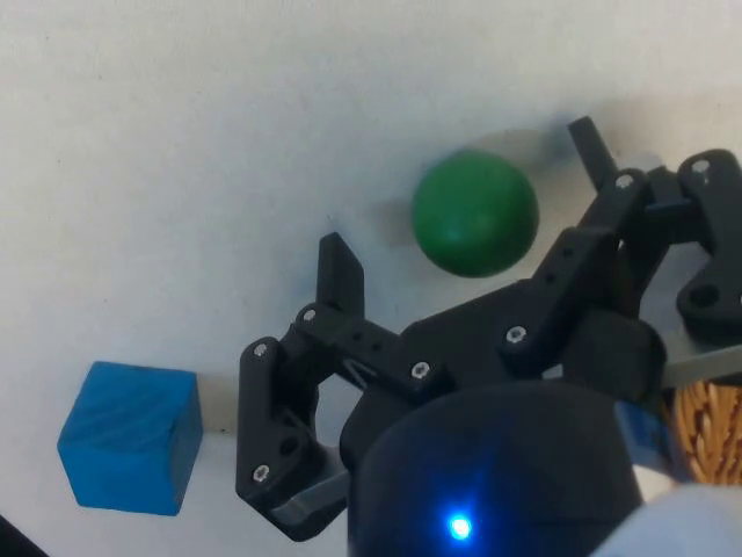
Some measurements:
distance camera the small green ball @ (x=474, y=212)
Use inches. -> 8.7 inches.
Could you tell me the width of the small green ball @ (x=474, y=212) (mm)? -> 41 millimeters.
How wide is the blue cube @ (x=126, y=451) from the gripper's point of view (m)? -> 0.068 meters.
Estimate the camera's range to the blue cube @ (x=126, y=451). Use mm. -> 309 millimeters.
